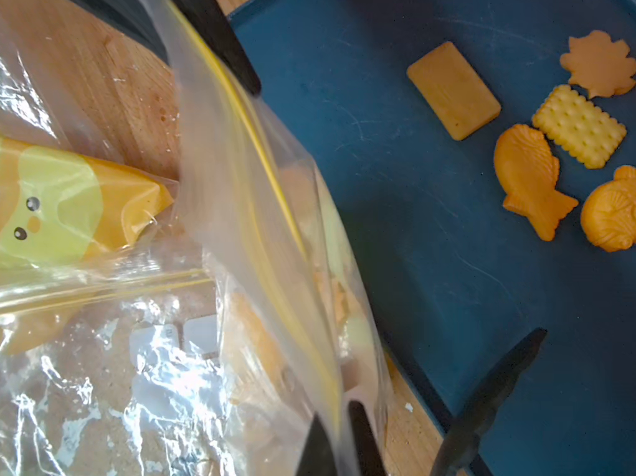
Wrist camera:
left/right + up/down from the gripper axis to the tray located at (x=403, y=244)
3.6 centimetres to the right, 5.2 centimetres down

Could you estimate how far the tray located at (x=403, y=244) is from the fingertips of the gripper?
About 16.2 centimetres

